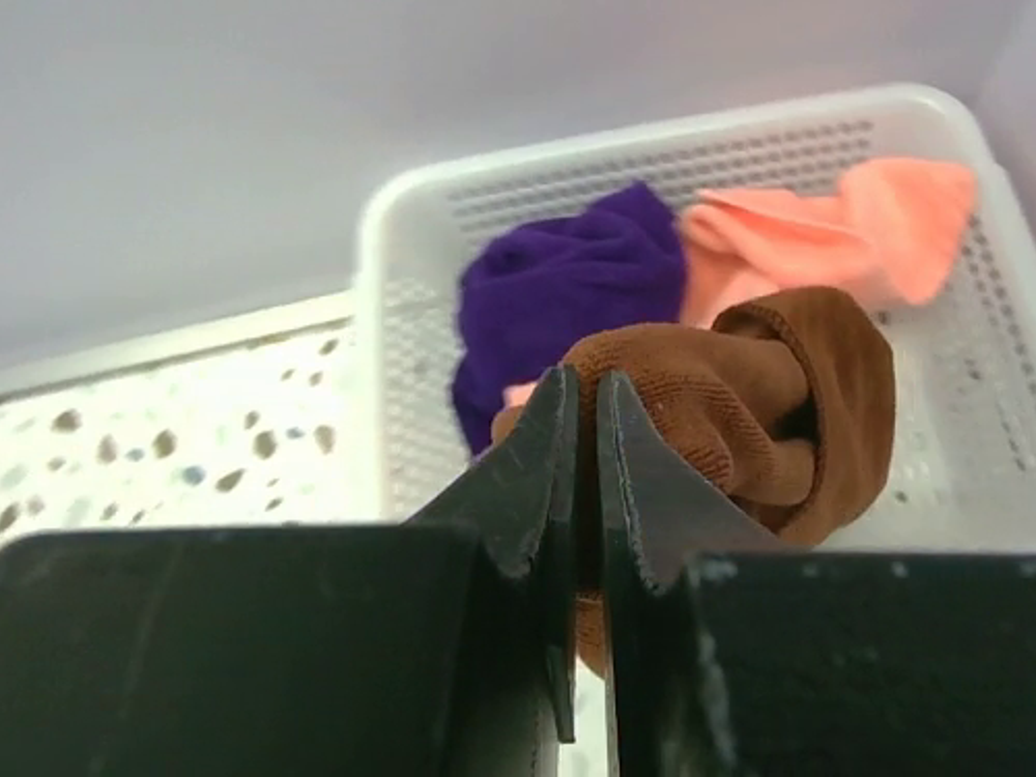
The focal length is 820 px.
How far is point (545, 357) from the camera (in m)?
0.45
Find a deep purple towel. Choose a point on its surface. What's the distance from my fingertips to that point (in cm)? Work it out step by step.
Where the fingertips would meet: pixel (589, 390), depth ≈ 14.9 cm
Deep purple towel: pixel (560, 280), depth ≈ 44.9 cm
Ahead = object depth − fingertip depth = 44.9 − 14.9 = 30.0 cm
Right of the fingertips ≈ -1.8 cm
Down from the fingertips ≈ -2.4 cm
Distance = √(ahead² + right² + down²) = √(30.0² + (-1.8)² + (-2.4)²) = 30.1 cm
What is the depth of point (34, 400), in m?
0.56
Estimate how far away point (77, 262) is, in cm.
49.2
